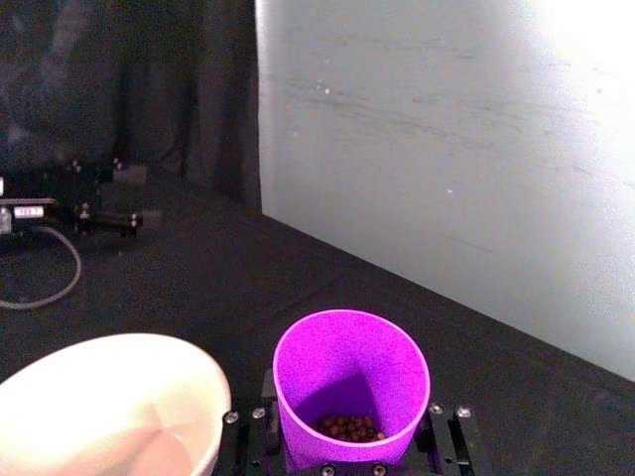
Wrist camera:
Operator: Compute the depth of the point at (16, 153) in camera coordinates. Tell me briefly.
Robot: The distance from the camera to the point at (16, 153) is 70.9 cm.
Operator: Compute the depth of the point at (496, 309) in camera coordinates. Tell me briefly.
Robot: The distance from the camera to the point at (496, 309) is 75.5 cm.
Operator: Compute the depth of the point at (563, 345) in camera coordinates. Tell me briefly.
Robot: The distance from the camera to the point at (563, 345) is 69.8 cm.
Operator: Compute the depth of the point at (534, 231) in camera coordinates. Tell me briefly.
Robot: The distance from the camera to the point at (534, 231) is 66.8 cm.
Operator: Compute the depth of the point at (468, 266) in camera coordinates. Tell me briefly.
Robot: The distance from the camera to the point at (468, 266) is 76.3 cm.
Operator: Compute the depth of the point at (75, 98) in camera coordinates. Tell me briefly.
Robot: The distance from the camera to the point at (75, 98) is 72.1 cm.
